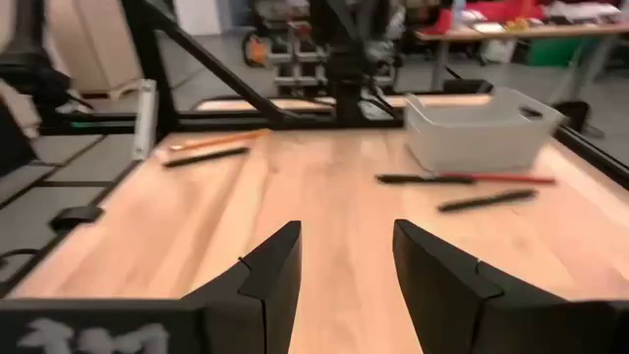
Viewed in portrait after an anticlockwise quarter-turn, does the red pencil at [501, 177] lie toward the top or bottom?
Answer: top
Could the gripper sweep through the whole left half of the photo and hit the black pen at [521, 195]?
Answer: no
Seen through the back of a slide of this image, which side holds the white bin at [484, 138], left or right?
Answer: left
